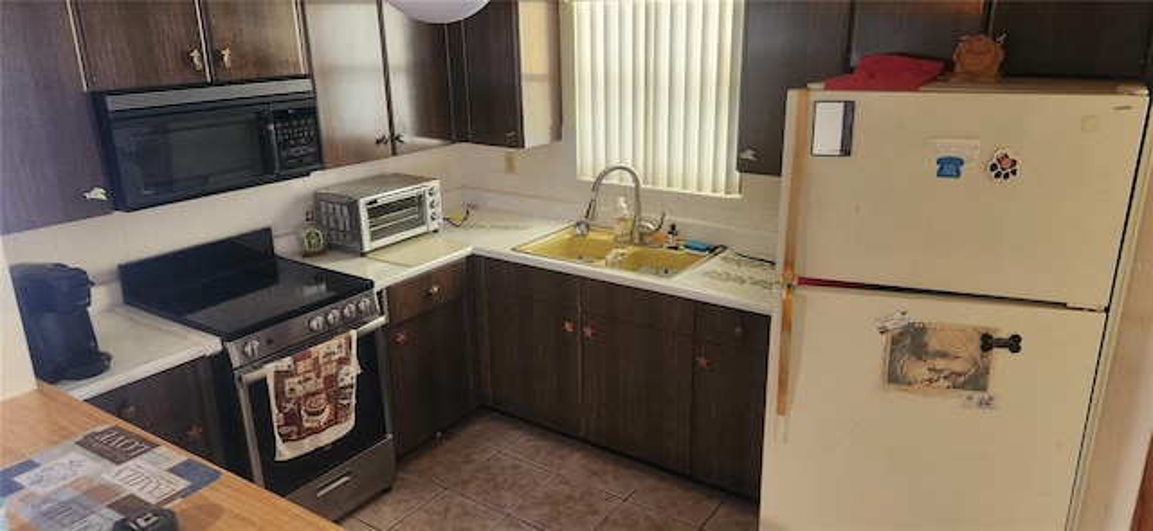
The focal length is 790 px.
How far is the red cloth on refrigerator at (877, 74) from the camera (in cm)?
210.2
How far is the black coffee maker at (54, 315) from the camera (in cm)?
213.5
